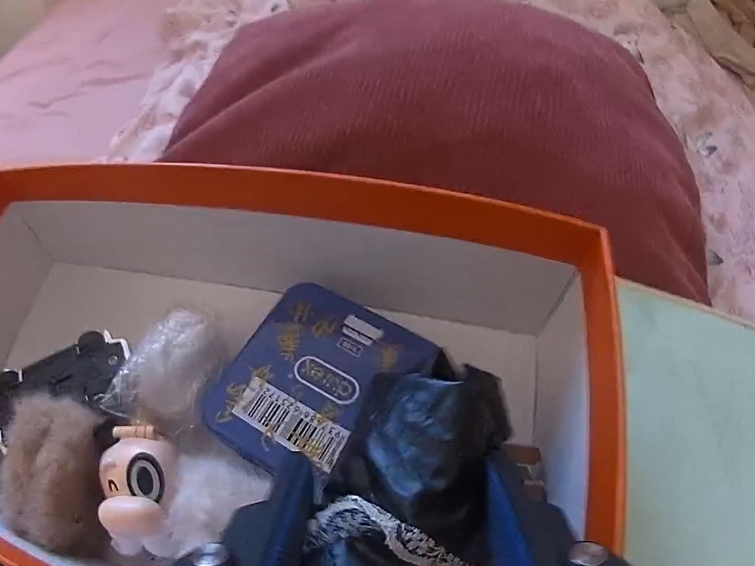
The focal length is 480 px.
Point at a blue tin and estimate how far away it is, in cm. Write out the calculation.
Location: (313, 375)
Opposite edges: (253, 461), (374, 312)
Size in pixels = sqrt((374 - 253)^2 + (461 - 312)^2) = 192 px
Real size ≈ 6.6 cm
Depth = focal length * real size / size in pixels = 480 * 6.6 / 192 = 16.5 cm
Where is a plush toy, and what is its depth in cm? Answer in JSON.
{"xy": [129, 490], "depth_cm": 12.2}
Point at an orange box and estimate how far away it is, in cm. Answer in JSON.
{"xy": [290, 191], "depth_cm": 15.2}
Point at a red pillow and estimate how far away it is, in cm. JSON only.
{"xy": [436, 107], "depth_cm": 22.0}
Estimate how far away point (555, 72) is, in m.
0.23
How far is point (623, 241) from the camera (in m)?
0.22
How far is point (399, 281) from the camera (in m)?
0.18
